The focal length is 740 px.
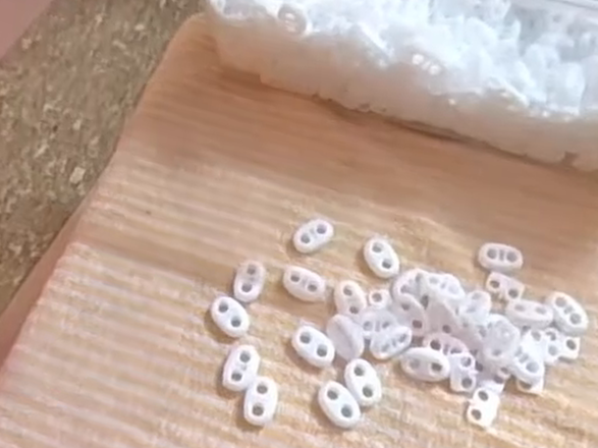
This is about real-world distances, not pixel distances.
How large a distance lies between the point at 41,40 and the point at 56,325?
0.854m

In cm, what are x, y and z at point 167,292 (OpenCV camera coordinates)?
(-6.9, 3.6, 38.6)

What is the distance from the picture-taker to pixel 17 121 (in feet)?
3.381

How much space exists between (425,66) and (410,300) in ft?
0.388

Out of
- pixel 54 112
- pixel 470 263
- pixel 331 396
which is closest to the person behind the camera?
pixel 331 396

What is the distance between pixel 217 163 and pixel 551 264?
18.8cm

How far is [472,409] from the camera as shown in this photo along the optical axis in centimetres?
36.5

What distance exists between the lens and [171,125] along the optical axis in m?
0.425

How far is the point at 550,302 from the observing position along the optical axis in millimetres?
389

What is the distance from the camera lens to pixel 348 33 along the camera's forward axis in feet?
1.237

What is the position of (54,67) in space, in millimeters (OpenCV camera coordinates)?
(-370, -236, 1083)

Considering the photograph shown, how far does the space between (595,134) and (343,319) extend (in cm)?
15.4

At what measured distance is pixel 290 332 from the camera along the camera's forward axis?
0.379 m

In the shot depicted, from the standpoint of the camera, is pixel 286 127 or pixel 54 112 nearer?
pixel 286 127

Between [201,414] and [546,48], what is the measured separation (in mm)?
264

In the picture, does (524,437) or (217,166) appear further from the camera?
(217,166)

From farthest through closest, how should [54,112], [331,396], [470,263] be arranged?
1. [54,112]
2. [470,263]
3. [331,396]

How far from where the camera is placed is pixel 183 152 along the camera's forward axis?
421mm

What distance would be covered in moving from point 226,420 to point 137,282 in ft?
0.278

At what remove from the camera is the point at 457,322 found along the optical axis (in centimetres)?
37.6

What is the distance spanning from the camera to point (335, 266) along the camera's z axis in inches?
15.67

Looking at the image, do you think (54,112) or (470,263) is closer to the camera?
(470,263)

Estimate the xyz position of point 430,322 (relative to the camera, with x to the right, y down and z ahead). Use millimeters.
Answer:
(65, 48, 379)
